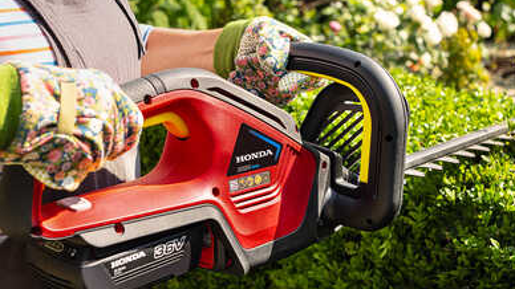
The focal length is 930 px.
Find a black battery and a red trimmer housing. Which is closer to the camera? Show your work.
Black battery: at (114, 265), depth ~ 90.0 cm
Red trimmer housing: at (219, 183), depth ~ 101.1 cm
Comparison: 90.0 < 101.1
Closer to the camera: black battery
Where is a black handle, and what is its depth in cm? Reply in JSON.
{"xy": [374, 135], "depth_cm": 104.8}
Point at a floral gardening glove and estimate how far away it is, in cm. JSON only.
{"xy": [33, 119], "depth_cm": 76.4}
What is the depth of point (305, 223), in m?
1.086
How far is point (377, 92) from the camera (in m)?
1.032
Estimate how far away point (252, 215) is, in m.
1.041
